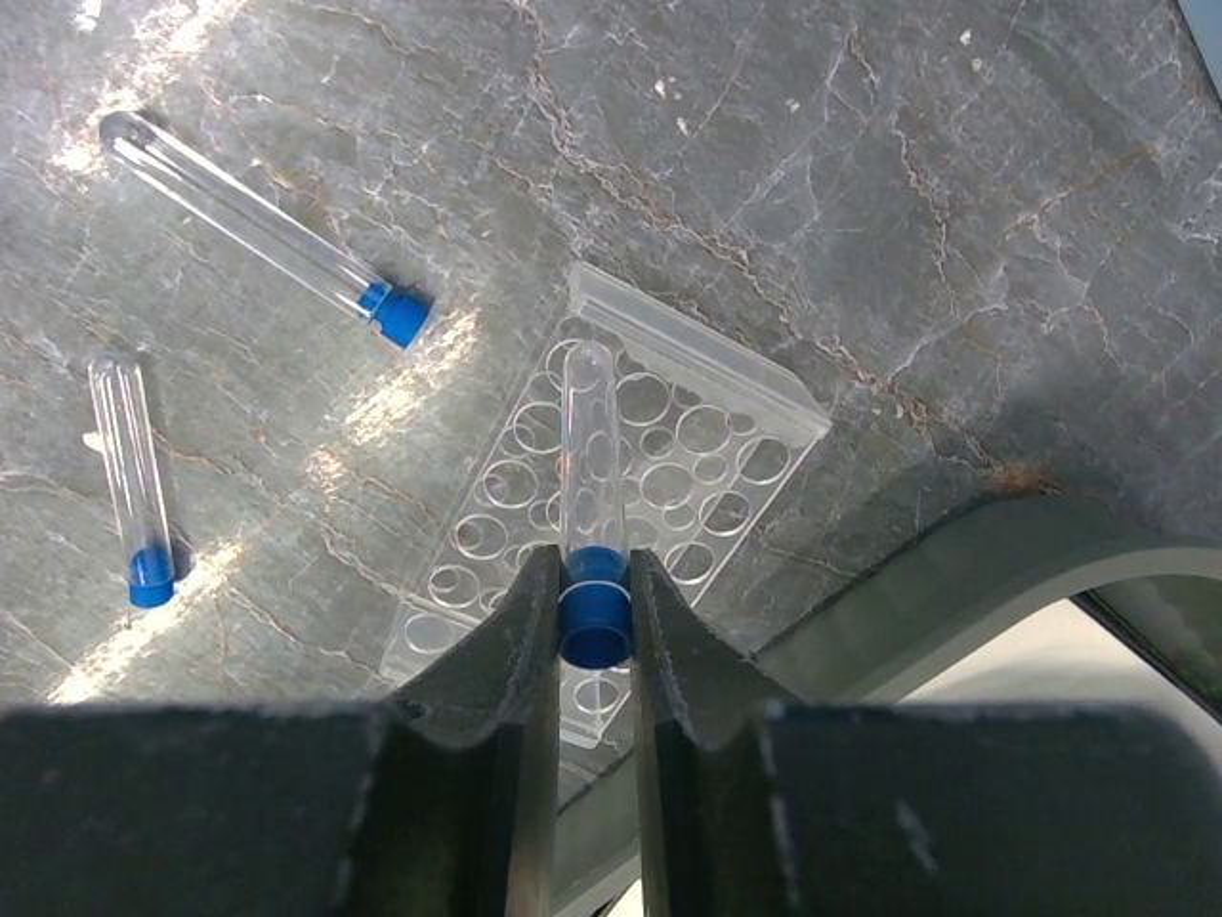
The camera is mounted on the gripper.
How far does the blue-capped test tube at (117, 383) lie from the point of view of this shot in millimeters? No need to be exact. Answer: 215 mm.
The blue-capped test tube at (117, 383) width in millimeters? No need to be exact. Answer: 15 mm.
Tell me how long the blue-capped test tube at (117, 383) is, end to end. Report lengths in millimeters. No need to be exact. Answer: 81 mm.
